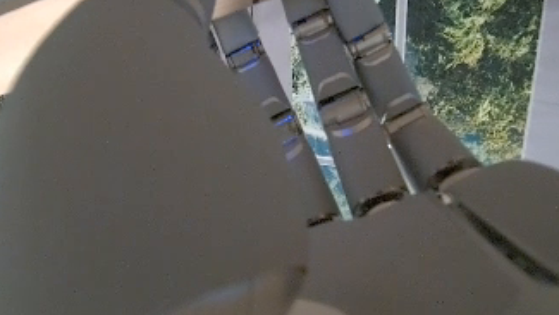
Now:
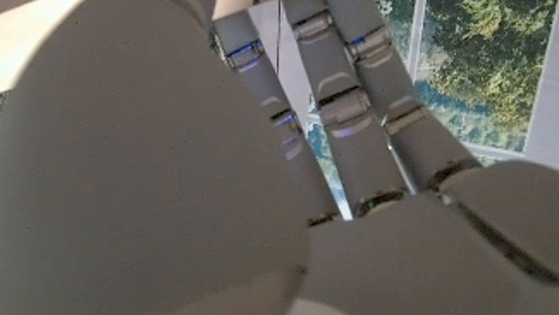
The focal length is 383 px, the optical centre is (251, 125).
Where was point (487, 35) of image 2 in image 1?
[471, 63]
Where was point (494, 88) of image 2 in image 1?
[483, 116]
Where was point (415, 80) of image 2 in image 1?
hidden
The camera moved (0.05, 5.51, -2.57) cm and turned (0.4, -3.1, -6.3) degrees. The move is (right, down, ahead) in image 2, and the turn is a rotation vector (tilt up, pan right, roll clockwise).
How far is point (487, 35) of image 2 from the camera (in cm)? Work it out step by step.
In image 1: (471, 63)
Lens distortion: small, but non-square pixels can throw off triangulation
Depth ≈ 38.3 cm
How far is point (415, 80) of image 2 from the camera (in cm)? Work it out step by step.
In image 1: hidden, so can't triangulate
Depth ≈ 42.4 cm
